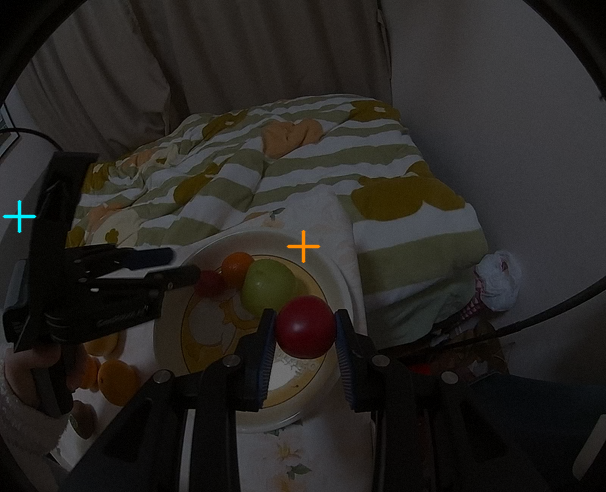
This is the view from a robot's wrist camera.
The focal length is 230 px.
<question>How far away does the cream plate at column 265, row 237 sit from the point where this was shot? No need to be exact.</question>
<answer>0.24 metres</answer>
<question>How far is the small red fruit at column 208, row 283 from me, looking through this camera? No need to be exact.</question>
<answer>0.22 metres</answer>
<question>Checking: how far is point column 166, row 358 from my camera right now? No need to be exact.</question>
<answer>0.19 metres</answer>
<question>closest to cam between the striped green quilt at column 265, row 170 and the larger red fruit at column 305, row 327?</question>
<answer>the larger red fruit</answer>
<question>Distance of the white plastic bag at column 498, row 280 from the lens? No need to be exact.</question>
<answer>0.43 metres</answer>
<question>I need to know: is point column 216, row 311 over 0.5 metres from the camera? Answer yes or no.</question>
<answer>no</answer>
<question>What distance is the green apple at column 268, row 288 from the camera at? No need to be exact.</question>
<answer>0.19 metres</answer>
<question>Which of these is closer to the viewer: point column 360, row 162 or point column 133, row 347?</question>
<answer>point column 133, row 347</answer>
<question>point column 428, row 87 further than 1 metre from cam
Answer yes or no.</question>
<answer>no</answer>
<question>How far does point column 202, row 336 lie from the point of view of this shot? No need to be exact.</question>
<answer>0.22 metres</answer>
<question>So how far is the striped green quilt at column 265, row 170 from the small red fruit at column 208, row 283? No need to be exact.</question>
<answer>0.53 metres</answer>
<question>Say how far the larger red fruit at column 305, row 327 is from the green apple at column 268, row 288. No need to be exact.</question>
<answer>0.09 metres</answer>
